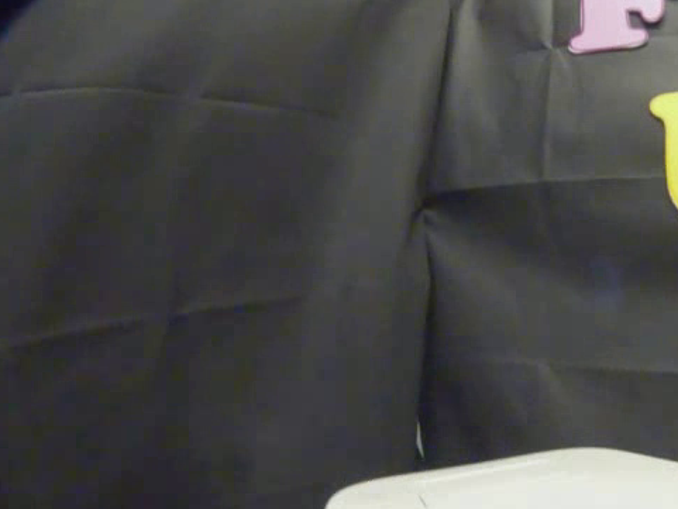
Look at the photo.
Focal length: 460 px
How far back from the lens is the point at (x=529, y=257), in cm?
about 85.0 centimetres
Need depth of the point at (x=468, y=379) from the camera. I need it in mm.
about 935 millimetres
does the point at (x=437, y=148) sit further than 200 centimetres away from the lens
no
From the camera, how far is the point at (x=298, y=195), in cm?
about 89.0 centimetres
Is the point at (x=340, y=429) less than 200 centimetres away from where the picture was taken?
yes
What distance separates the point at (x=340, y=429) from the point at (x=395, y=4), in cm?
about 115.5 centimetres
